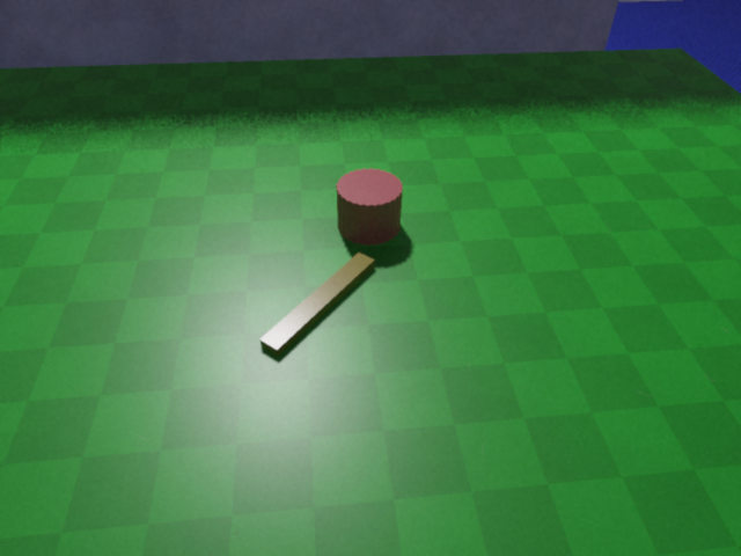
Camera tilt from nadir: 48°
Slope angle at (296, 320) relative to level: 1°
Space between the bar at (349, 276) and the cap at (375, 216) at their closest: 1.4 centimetres
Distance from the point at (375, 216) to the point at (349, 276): 4.1 centimetres
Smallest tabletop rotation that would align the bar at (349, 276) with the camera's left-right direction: 55°
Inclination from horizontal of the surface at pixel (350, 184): 0°
